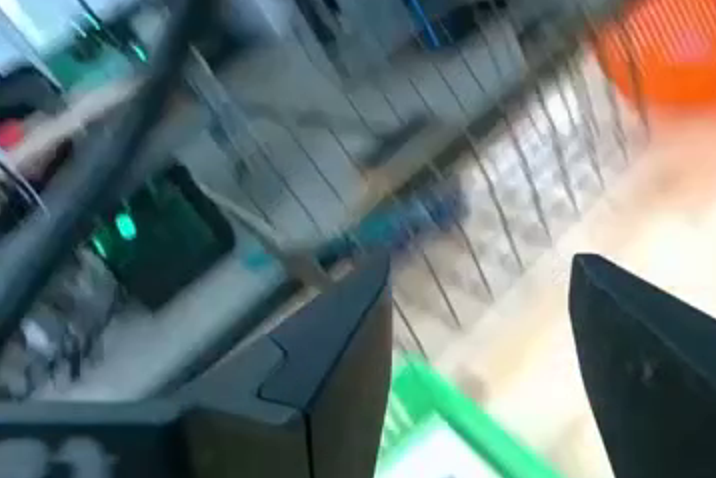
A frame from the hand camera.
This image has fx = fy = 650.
Aligning the fingers with the green basket at (427, 399), as seen in the wrist camera, takes a vertical move of 6.1 inches down.
The lateral correction needed for the green basket at (427, 399) is to the left.
